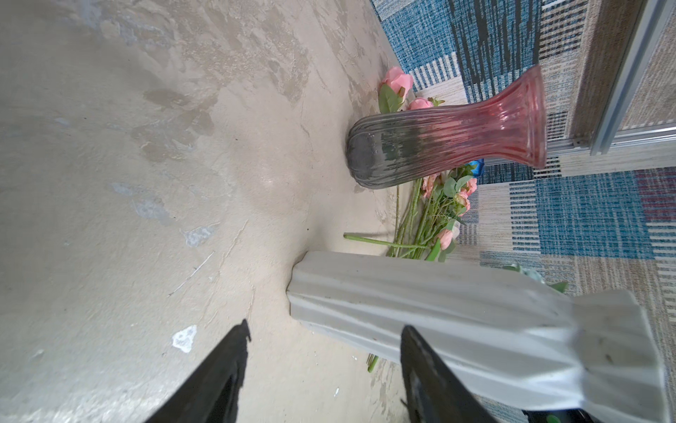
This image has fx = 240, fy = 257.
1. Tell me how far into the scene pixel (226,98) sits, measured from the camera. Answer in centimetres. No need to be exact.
21 centimetres
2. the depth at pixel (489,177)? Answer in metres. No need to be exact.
0.81 metres
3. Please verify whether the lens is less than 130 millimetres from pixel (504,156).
No
